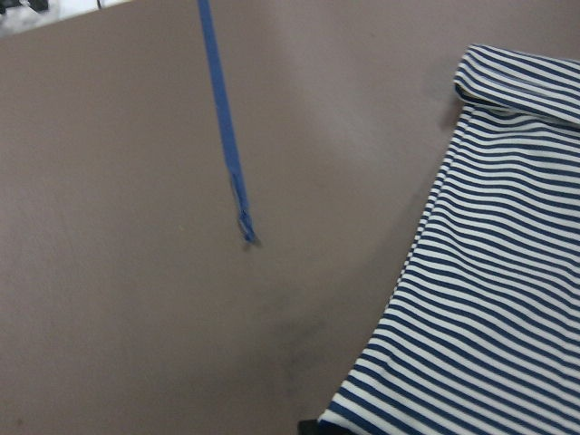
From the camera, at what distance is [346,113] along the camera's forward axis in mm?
290

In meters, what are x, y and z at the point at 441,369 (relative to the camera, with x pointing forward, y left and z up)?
(0.207, -0.074, -0.074)

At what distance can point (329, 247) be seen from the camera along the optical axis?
0.823 feet

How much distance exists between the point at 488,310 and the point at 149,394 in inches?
7.32

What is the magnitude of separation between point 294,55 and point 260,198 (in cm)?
12.3

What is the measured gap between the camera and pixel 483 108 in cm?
27.4

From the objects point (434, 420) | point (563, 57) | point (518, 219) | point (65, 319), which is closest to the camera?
point (434, 420)

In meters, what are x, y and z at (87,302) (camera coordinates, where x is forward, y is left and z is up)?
(0.260, 0.125, -0.051)

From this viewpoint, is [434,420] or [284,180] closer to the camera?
[434,420]

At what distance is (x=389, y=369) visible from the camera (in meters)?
0.209

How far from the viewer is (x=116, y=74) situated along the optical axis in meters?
0.341

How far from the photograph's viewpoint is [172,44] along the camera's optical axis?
345 mm

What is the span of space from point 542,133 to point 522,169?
0.095ft

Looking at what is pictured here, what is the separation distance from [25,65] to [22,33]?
1.78 inches

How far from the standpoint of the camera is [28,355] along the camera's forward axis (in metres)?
0.251

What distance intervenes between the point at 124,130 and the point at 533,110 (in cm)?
28.0

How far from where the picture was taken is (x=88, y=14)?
14.90 inches

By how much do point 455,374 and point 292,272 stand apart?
0.330 ft

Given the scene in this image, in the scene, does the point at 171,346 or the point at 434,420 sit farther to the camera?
the point at 171,346

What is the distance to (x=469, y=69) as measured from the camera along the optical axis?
284mm

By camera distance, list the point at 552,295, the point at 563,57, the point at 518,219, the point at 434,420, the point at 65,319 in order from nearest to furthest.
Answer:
the point at 434,420 < the point at 552,295 < the point at 518,219 < the point at 65,319 < the point at 563,57

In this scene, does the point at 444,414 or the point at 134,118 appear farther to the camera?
the point at 134,118

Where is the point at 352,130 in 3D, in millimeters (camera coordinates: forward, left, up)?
(283, -42, 60)
